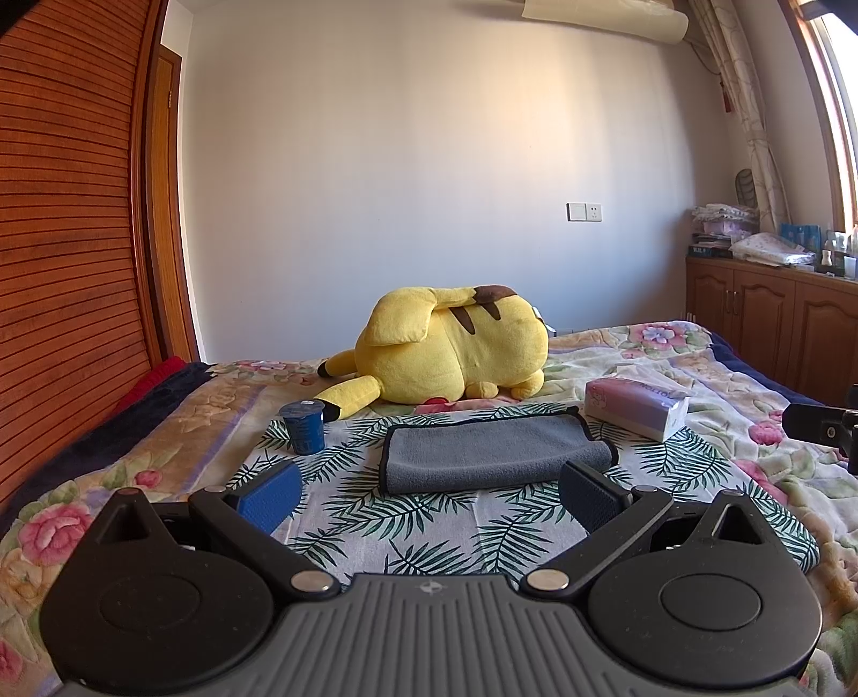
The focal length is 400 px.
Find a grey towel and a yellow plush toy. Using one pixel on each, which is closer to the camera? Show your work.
Grey towel: at (516, 451), depth ≈ 52.0 cm
Yellow plush toy: at (424, 345), depth ≈ 74.0 cm
Compare the depths: 52.0 < 74.0
Closer to the camera: grey towel
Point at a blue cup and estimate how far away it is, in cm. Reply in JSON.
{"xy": [302, 417], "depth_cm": 54.0}
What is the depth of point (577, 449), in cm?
46.6
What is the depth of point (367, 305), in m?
1.780
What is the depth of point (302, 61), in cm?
139.5
